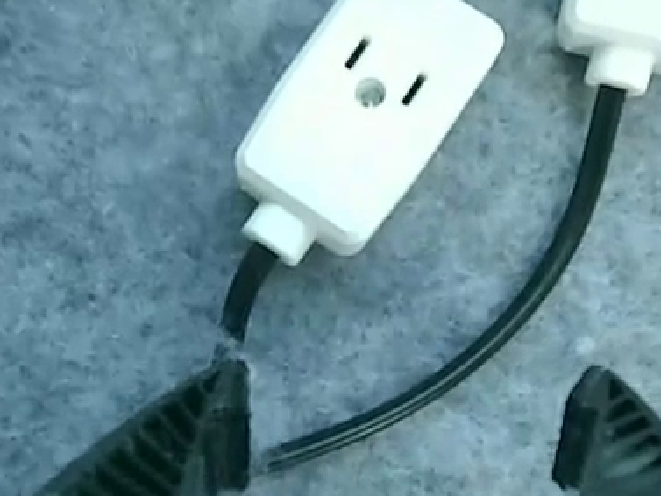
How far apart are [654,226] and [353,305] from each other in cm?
6.4

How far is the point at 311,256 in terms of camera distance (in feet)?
0.504

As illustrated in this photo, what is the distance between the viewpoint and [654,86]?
16.7cm

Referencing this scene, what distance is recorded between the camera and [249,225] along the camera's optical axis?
0.141m

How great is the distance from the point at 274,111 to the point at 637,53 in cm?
7.1

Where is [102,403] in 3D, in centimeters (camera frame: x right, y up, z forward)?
(-4.2, -2.9, 14.5)

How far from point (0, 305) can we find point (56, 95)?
42mm

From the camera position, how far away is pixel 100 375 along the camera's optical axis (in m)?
0.146

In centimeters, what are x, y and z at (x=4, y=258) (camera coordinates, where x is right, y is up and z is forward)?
(-6.1, -0.2, 14.7)

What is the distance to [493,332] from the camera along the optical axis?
0.496 ft

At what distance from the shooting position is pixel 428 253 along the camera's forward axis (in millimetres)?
157

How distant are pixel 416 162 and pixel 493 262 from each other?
0.030 meters

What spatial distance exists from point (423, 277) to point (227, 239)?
0.128ft

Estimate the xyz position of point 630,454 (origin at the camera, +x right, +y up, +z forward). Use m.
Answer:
(0.038, -0.026, 0.102)

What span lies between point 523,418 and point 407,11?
8.0cm

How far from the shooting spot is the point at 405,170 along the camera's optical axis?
5.53 inches

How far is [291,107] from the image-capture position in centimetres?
14.1

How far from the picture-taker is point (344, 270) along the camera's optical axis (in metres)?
0.154

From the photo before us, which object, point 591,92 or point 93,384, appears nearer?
point 93,384
